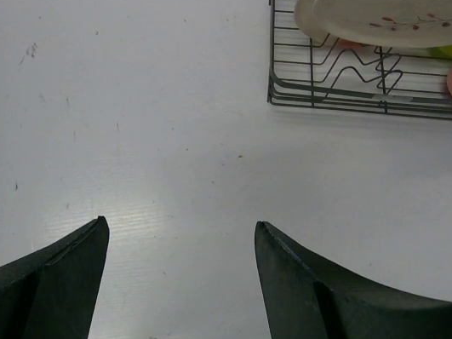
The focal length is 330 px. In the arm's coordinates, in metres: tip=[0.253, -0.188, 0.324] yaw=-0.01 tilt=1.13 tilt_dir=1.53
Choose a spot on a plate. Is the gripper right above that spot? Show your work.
Plate: at (391, 14)
Where the gripper would land: (175, 256)
Error right in the image ≈ 0.234 m
Error up in the image ≈ 0.263 m
Image right, in the arm's axes = (cos(yaw), sin(yaw)) = (cos(-0.01), sin(-0.01)) = (1.000, -0.010)
Image up, in the arm's axes = (-sin(yaw), cos(yaw)) = (0.010, 1.000)
Move = error right * image right + error up * image up = 0.234 * (1.000, -0.010) + 0.263 * (0.010, 1.000) = (0.237, 0.261) m
Goal = tip + move = (0.253, -0.188) + (0.237, 0.261) = (0.490, 0.073) m
Length of the move = sqrt(0.237^2 + 0.261^2) = 0.353 m
Lined up (within 0.02 m)? 0.353 >= 0.02, so no
